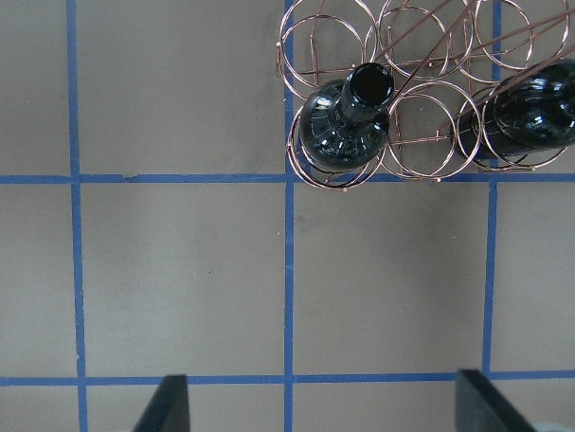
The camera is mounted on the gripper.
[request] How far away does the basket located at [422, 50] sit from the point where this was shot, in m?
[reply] 0.496 metres
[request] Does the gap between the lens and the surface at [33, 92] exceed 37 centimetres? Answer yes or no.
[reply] yes
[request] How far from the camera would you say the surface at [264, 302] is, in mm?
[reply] 516 millimetres
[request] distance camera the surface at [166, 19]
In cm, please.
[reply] 48.7 centimetres
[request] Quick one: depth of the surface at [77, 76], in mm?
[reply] 490 millimetres
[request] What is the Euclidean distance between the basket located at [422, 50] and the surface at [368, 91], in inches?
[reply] 11.6 inches
